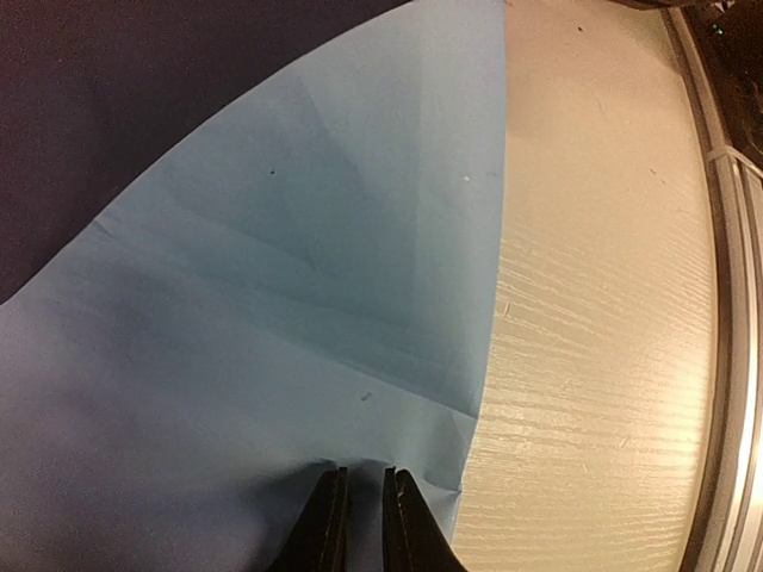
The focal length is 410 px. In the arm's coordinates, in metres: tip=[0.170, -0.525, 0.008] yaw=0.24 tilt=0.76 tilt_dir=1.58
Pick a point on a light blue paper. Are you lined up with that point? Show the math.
Light blue paper: pixel (274, 310)
Going straight down, the gripper lands at: (372, 483)
Offset right in the image ~ -0.025 m
Offset up in the image ~ 0.043 m
Image right, in the arm's axes = (cos(yaw), sin(yaw)) = (cos(0.24), sin(0.24)) = (0.971, 0.238)
Image up, in the arm's axes = (-sin(yaw), cos(yaw)) = (-0.238, 0.971)
Move = offset right * image right + offset up * image up = -0.025 * (0.971, 0.238) + 0.043 * (-0.238, 0.971) = (-0.035, 0.036) m
New position = tip + move = (0.170, -0.525) + (-0.035, 0.036) = (0.135, -0.489) m
Distance to move = sqrt((-0.035)**2 + 0.036**2) = 0.050 m
Lined up (within 0.02 m)? 0.050 >= 0.02, so no
